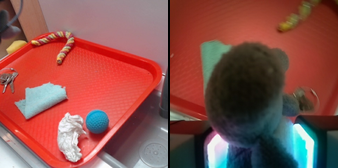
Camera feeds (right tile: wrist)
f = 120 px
distance camera to the spot at (305, 66)	22.0 centimetres
distance camera to the spot at (185, 38)	19.8 centimetres
distance camera to the spot at (182, 11)	19.2 centimetres
